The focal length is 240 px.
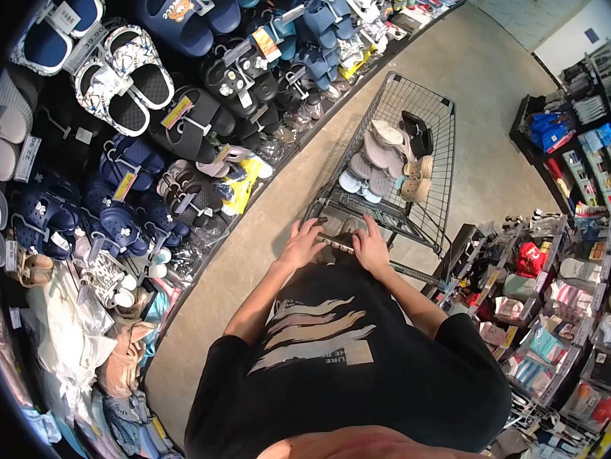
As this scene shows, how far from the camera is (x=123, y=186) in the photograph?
522mm

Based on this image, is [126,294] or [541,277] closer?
[541,277]

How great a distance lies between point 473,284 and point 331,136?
4.663ft

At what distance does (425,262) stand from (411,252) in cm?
13.8

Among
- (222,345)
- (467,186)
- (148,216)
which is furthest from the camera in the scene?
(467,186)

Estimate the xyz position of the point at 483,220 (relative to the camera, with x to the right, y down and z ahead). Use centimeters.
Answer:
(146.8, -6.5, 153.6)

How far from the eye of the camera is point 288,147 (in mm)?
1440

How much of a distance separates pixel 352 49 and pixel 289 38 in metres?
0.490

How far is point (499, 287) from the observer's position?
94.7cm

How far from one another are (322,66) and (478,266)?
5.245 feet

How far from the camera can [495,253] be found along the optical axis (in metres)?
1.091

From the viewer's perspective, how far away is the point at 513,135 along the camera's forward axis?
1.488 metres

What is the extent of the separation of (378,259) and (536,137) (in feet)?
6.833

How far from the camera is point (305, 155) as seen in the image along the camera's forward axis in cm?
160.9

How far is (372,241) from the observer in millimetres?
629

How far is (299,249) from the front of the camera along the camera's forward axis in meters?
0.612

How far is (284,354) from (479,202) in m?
1.953

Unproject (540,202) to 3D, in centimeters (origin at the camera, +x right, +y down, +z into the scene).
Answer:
(236.5, -25.3, 145.2)

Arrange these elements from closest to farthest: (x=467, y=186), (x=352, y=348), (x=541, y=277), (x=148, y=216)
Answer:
(x=352, y=348)
(x=541, y=277)
(x=148, y=216)
(x=467, y=186)

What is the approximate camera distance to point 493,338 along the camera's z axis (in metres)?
0.696

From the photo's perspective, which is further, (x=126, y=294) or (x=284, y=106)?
(x=284, y=106)

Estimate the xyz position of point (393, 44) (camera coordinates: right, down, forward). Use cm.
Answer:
(75.2, -168.1, 152.1)
